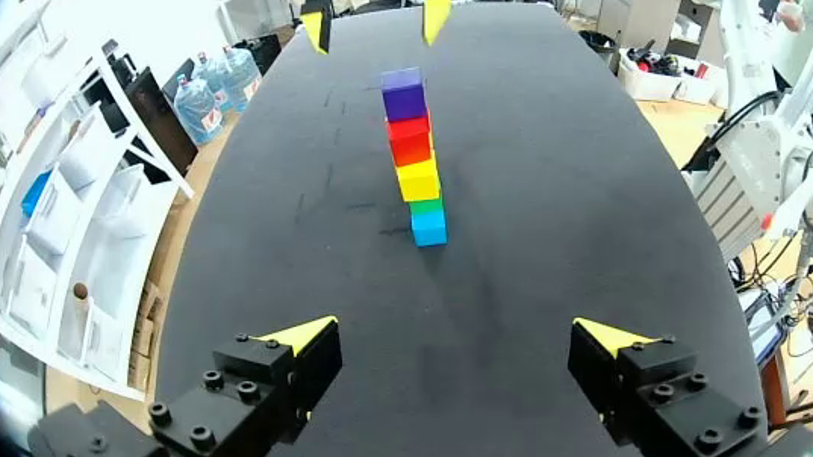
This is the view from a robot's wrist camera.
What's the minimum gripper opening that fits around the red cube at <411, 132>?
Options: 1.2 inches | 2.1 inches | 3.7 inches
1.2 inches
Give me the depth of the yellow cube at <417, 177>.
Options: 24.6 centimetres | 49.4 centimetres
24.6 centimetres
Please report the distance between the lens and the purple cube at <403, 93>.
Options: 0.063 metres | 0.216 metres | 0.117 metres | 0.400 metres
0.216 metres
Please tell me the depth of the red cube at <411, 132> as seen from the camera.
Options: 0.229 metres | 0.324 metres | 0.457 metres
0.229 metres
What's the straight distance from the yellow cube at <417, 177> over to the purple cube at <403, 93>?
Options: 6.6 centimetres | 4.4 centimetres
6.6 centimetres
